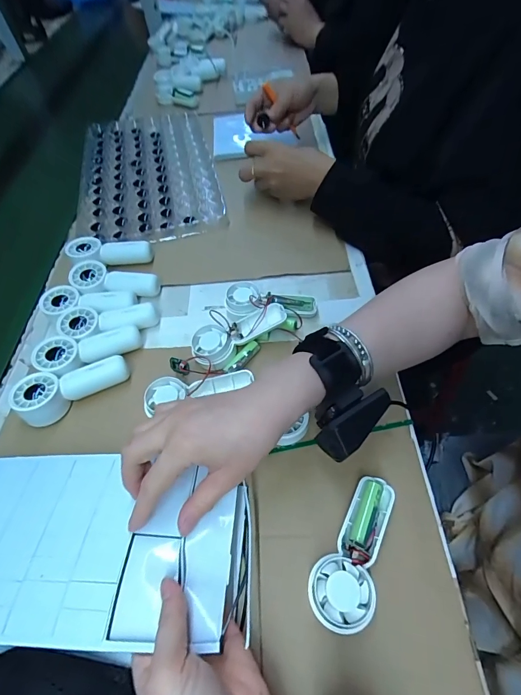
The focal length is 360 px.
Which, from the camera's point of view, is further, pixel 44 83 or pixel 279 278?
pixel 44 83

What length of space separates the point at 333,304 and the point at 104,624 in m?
0.371

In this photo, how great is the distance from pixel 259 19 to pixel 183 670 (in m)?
1.556

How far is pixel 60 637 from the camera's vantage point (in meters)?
0.228

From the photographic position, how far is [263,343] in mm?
418

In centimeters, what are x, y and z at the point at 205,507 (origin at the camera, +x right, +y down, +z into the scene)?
(-4.0, 11.6, 26.0)

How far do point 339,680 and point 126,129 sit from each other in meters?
0.889

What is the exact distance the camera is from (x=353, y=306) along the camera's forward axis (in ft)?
1.460

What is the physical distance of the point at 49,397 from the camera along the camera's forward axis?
35.6cm

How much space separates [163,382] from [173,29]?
1.171 meters

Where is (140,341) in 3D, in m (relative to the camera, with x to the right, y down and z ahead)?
(-0.144, -0.007, 0.427)

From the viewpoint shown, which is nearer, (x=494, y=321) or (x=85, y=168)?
(x=494, y=321)

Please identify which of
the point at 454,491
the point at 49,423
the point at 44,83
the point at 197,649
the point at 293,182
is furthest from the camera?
the point at 44,83

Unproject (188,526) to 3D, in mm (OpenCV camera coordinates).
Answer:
(-52, 130, 260)

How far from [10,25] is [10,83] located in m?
0.148

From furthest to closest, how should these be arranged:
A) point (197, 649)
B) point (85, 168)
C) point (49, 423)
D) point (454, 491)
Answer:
point (85, 168) > point (454, 491) > point (49, 423) > point (197, 649)

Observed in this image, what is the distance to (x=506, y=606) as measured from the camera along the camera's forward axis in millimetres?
315

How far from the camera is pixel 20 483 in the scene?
309mm

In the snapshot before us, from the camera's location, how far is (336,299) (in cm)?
45.1

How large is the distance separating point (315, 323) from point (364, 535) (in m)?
0.234

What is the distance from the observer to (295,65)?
3.531 feet

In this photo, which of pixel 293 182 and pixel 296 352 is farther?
pixel 293 182

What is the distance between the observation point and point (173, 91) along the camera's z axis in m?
0.790
